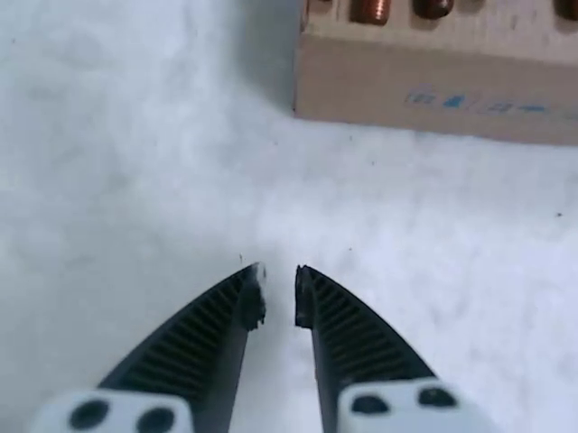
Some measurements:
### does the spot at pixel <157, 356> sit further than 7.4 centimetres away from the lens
Yes.

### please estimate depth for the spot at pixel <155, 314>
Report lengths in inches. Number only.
6.6

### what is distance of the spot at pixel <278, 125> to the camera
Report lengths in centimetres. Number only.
17.7

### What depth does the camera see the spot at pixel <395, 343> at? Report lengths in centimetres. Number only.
9.7

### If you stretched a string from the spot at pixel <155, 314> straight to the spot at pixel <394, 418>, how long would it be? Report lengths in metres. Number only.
0.120

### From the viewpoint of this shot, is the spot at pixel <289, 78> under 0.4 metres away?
Yes.

